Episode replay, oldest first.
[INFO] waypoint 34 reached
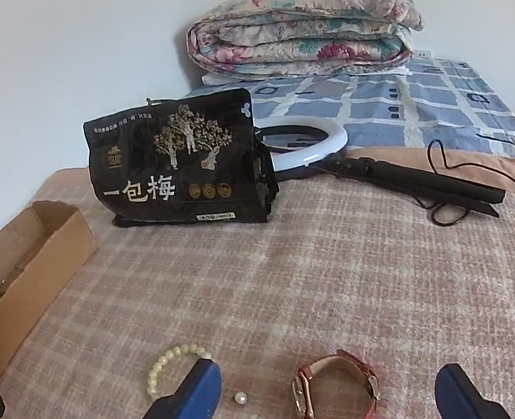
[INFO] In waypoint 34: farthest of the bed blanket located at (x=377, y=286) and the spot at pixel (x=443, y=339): the bed blanket located at (x=377, y=286)
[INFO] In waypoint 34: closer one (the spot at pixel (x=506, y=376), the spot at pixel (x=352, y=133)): the spot at pixel (x=506, y=376)
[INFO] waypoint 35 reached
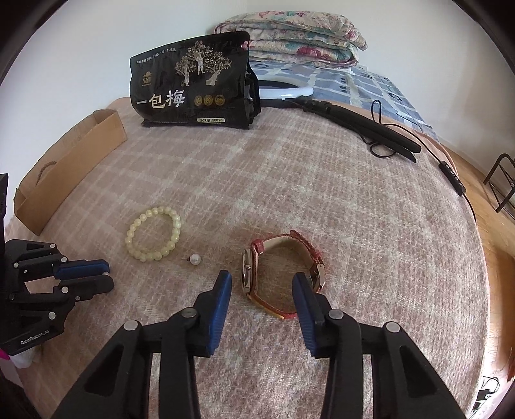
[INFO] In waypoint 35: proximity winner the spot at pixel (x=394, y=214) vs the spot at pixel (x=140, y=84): the spot at pixel (x=394, y=214)
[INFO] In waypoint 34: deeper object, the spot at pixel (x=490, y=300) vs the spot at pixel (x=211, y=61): the spot at pixel (x=211, y=61)
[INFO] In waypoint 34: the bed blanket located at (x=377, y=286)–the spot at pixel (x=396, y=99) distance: 63.2 centimeters
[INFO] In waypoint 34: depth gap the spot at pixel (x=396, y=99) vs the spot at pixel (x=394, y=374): 55.2 centimeters
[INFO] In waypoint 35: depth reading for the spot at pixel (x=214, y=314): 7.6 centimeters
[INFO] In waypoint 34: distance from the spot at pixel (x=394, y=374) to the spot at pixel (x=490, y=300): 11.1 centimeters
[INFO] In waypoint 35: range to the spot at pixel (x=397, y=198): 18.3 centimeters
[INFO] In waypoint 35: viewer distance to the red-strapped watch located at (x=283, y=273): 14.2 centimeters
